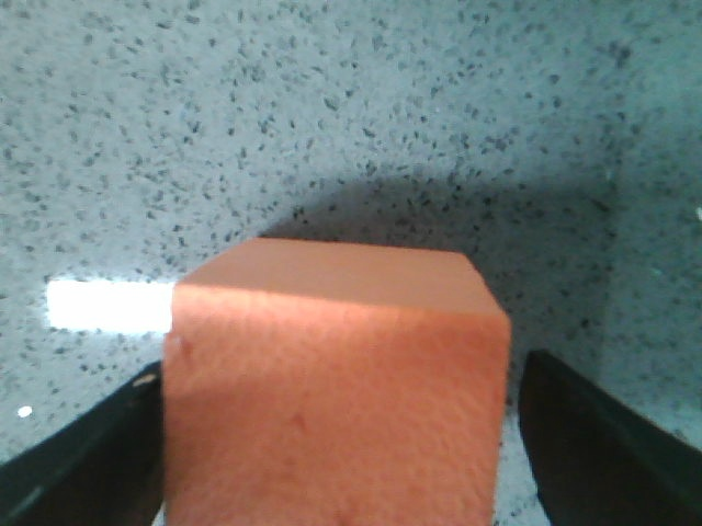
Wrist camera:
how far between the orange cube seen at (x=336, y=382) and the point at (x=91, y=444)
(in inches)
1.5 inches
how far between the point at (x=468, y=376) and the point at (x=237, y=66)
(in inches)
4.2 inches
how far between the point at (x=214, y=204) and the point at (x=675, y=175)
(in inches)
5.0 inches
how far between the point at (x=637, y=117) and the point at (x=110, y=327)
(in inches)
6.3 inches
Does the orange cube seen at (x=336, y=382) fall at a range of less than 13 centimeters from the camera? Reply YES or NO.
YES
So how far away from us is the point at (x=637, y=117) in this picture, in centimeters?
Roughly 14.4 centimeters from the viewpoint.
